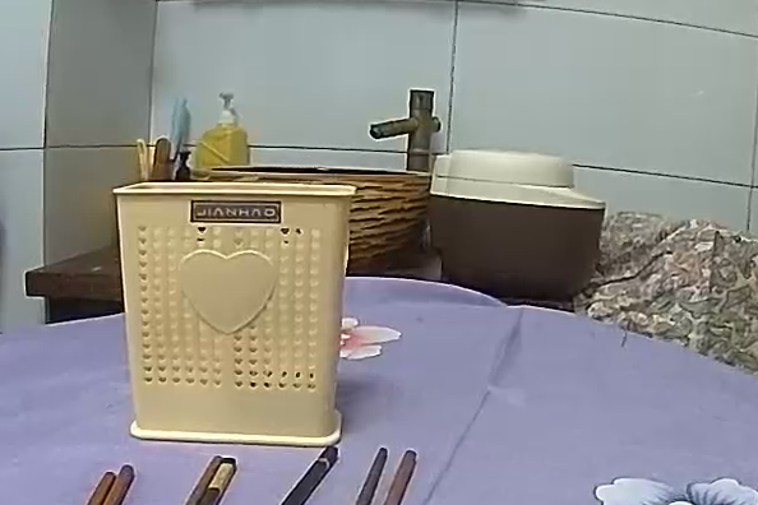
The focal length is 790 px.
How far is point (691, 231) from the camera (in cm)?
100.0
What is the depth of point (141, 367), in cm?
45.9
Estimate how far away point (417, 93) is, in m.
1.319
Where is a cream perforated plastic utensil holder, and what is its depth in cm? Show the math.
Position in the image: (231, 276)
Opposite edges: (125, 308), (341, 315)
Size in pixels = sqrt((341 - 125)**2 + (315 - 308)**2) = 216 px
Physical size ~ 13.1 cm
Distance from the camera = focal length * physical size / size in pixels = 790 * 13.1 / 216 = 47.9 cm
